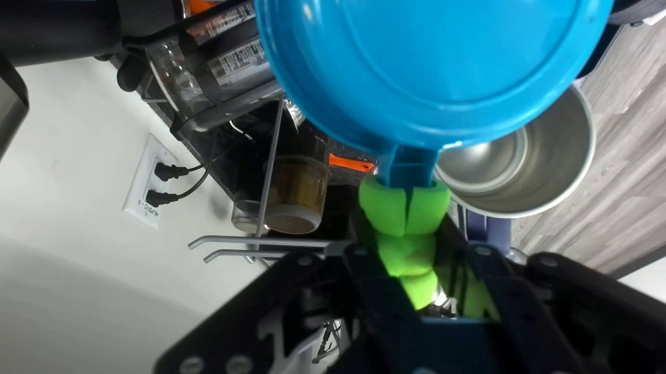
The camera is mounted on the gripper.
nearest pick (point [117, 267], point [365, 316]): Point [365, 316]
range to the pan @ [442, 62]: 11.1 cm
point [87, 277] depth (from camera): 44.9 cm
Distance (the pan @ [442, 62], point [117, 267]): 52.0 cm
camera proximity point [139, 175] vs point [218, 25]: Point [218, 25]
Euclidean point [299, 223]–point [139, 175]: 25.0 cm
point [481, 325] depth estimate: 9.4 cm
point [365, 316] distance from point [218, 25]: 30.1 cm
